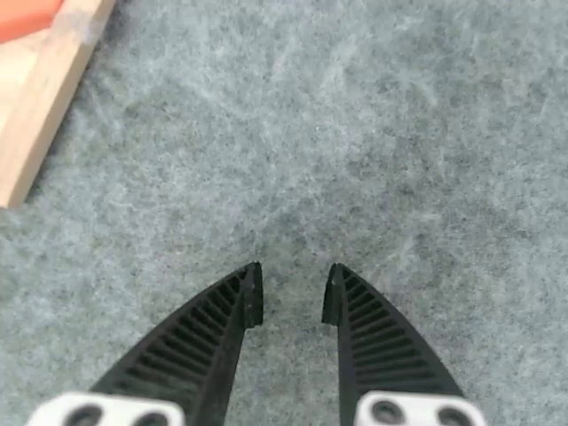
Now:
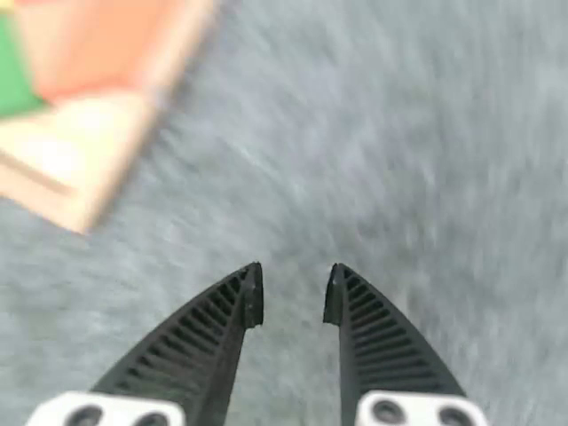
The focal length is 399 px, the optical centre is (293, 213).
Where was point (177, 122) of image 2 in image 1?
[113, 59]
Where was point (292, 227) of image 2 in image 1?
[268, 177]
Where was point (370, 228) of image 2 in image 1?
[363, 171]
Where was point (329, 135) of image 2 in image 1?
[304, 60]
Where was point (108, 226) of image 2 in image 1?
[44, 195]
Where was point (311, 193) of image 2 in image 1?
[288, 133]
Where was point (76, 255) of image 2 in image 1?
[11, 232]
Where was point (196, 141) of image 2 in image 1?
[139, 81]
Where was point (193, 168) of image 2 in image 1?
[139, 114]
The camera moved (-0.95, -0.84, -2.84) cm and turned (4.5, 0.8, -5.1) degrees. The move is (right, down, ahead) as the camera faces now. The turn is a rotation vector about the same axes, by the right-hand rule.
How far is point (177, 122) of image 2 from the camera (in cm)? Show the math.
Same point in image 1: (113, 59)
Lens distortion: small
Corrected for the turn = (113, 59) rotated by (-4.5, -0.8, 5.1) degrees = (124, 78)
Shift in x = 124 - 177 = -53 px
Pixels from centre = 124 - 293 = -169 px
Depth = (focal length × move right - pixels from centre × move ahead) / shift = (399 × (-0.95) - (-169) × (-2.84)) / (-53) = (-379.05 - 479.96) / (-53) = -859.01 / (-53) = 16.2 cm
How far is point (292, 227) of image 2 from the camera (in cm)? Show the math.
Same point in image 1: (268, 177)
Lens distortion: small
Corrected for the turn = (268, 177) rotated by (-4.5, -0.8, 5.1) degrees = (264, 206)
Shift in x = 264 - 292 = -28 px
Pixels from centre = 264 - 293 = -29 px
Depth = (focal length × move right - pixels from centre × move ahead) / shift = (399 × (-0.95) - (-29) × (-2.84)) / (-28) = (-379.05 - 82.36) / (-28) = -461.41 / (-28) = 16.5 cm
